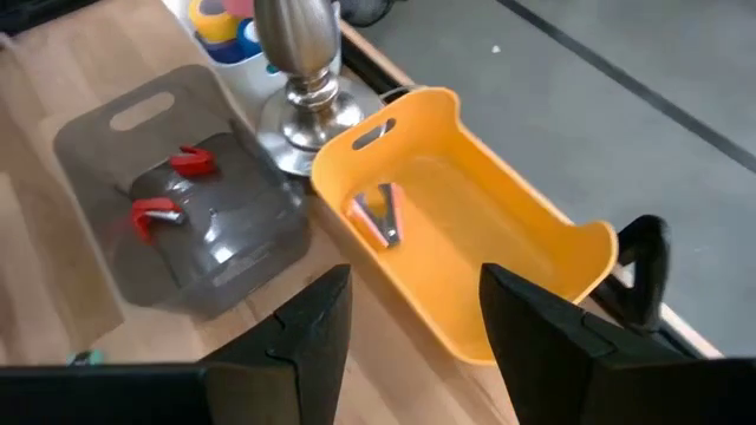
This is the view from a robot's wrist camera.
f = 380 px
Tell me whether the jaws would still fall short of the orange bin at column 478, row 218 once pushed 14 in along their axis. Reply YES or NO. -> NO
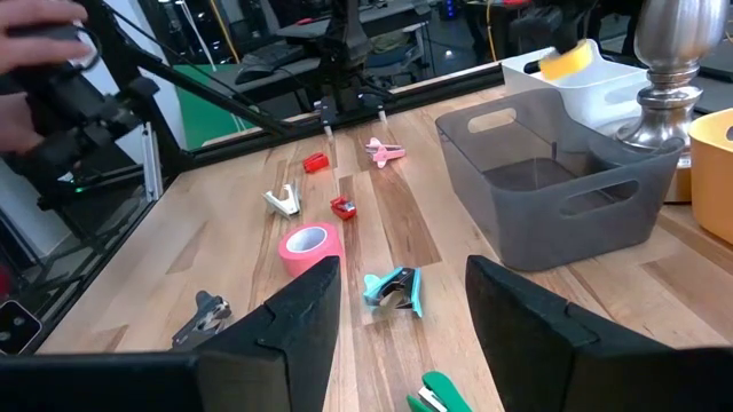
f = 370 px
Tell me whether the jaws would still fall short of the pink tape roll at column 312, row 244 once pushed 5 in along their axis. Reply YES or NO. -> YES
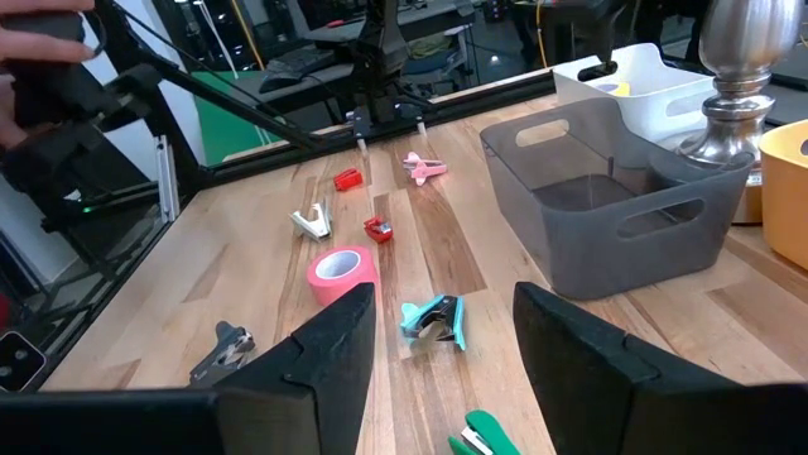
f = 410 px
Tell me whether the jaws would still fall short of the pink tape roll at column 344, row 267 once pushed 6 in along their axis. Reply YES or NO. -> YES
